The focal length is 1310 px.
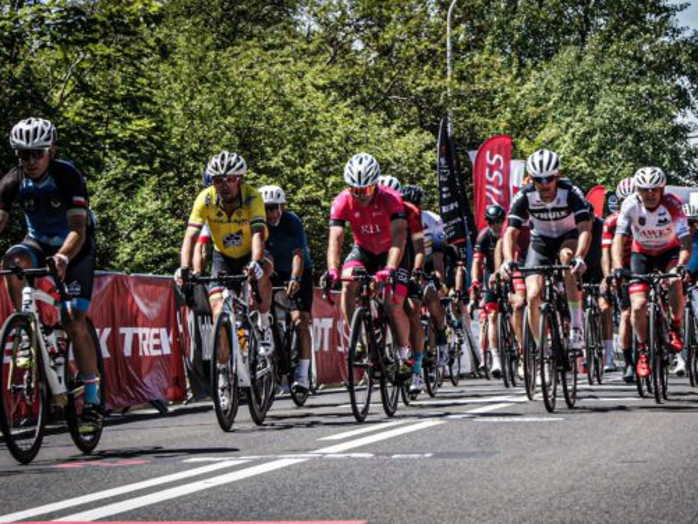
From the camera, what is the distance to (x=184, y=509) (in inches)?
245

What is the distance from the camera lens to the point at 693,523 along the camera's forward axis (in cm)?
551

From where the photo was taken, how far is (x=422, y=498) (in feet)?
21.0

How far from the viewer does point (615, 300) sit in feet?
57.3

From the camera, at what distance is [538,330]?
11.5m

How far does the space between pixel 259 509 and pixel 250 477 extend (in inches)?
43.3

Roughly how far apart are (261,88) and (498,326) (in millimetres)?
20199

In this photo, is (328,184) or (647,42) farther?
(647,42)

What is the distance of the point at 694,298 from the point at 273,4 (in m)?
36.7

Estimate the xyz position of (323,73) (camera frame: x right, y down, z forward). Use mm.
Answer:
(-779, -5868, 40675)

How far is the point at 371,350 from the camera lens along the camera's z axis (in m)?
11.2

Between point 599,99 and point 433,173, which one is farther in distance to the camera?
point 599,99

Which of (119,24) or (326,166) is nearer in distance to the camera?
(119,24)

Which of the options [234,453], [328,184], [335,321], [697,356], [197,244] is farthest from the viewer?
[328,184]

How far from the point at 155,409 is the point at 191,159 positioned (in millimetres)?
17642

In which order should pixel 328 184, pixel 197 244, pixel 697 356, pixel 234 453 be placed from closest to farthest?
pixel 234 453
pixel 197 244
pixel 697 356
pixel 328 184

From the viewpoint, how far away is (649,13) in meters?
59.0

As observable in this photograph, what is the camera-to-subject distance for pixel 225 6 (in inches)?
2019

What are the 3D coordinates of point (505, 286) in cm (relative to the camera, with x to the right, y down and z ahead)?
(191, 30, 1599)

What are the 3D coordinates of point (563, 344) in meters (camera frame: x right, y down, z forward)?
(1.92, 0.74, 11.69)

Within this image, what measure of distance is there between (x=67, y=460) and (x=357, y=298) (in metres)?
3.68

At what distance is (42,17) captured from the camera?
2281 cm

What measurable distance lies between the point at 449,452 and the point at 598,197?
78.4 ft
